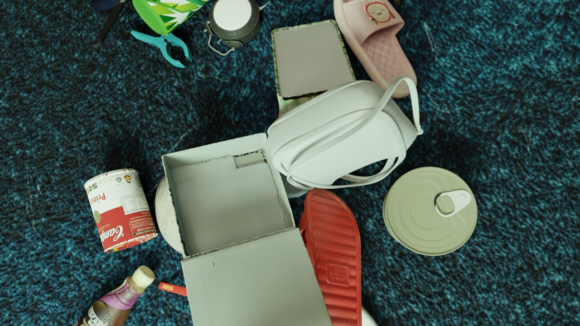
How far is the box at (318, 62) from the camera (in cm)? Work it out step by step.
Edges: (277, 28), (291, 109)
Real size ≈ 12.8 cm
Size in pixels = √((291 - 277)² + (109 - 28)²) = 82 px
Focal length ≈ 420 px
Depth = focal length × real size / size in pixels = 420 × 12.8 / 82 = 65.6 cm
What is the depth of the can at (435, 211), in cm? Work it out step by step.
Edges: (382, 211), (477, 211)
Real size ≈ 14.4 cm
Size in pixels = 477 - 382 = 95 px
Depth = focal length × real size / size in pixels = 420 × 14.4 / 95 = 63.7 cm
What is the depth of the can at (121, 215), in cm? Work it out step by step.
Edges: (107, 172), (131, 246)
Real size ≈ 13.1 cm
Size in pixels = √((131 - 107)² + (246 - 172)²) = 78 px
Depth = focal length × real size / size in pixels = 420 × 13.1 / 78 = 70.5 cm
